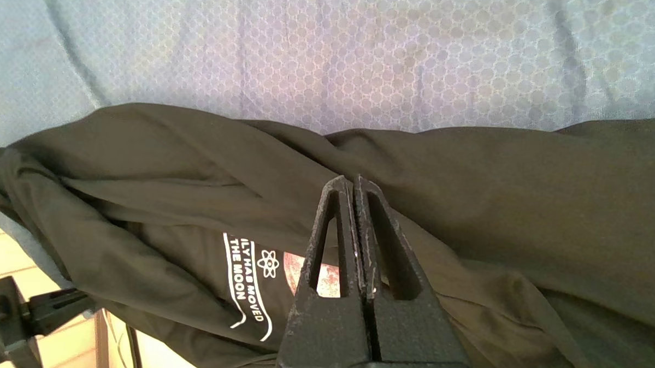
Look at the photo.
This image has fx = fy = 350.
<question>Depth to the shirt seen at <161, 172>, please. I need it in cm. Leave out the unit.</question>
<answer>29.3</answer>
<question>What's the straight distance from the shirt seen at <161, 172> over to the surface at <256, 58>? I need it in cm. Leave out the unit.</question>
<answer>12.4</answer>
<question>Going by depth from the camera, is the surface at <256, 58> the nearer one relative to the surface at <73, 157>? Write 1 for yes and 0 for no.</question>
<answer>1</answer>
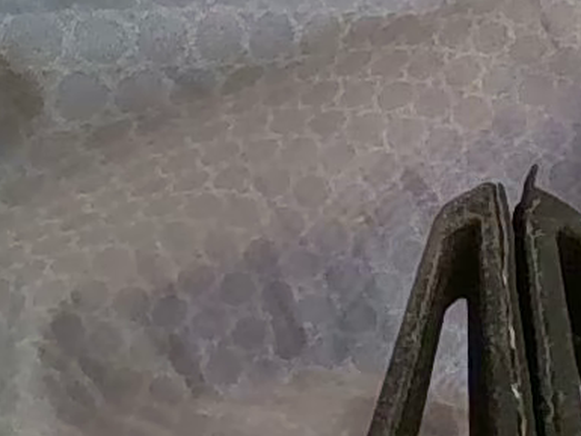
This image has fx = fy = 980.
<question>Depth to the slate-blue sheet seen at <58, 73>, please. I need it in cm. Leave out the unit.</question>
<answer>13.5</answer>
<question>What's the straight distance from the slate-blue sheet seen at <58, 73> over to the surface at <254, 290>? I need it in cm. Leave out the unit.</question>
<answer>6.3</answer>
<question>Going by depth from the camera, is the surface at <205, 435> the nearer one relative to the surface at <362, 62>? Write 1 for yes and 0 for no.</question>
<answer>0</answer>
